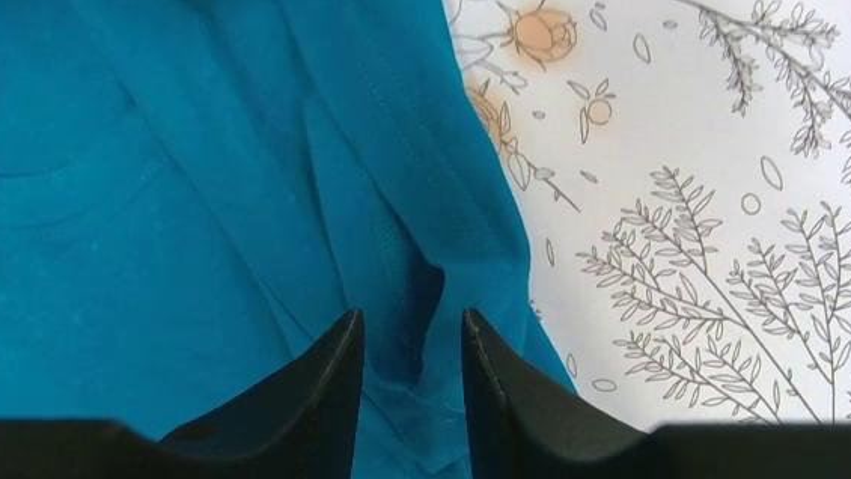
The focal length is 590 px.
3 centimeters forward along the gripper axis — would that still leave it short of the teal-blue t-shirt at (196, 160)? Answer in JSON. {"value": true}
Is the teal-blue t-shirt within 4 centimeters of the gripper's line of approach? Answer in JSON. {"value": false}
